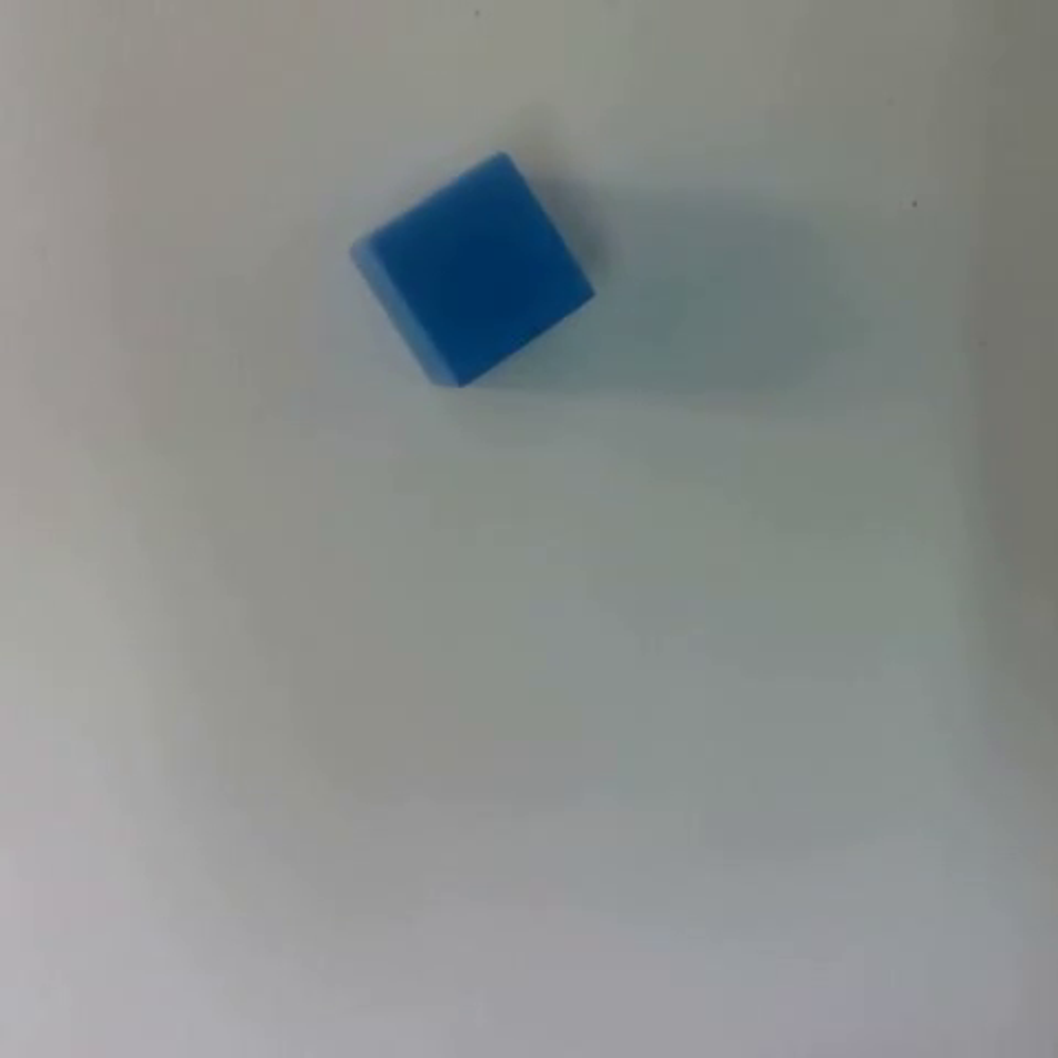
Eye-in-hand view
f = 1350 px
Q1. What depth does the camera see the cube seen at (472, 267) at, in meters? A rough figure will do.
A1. 0.24 m or so.

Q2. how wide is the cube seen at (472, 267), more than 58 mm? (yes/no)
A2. No.

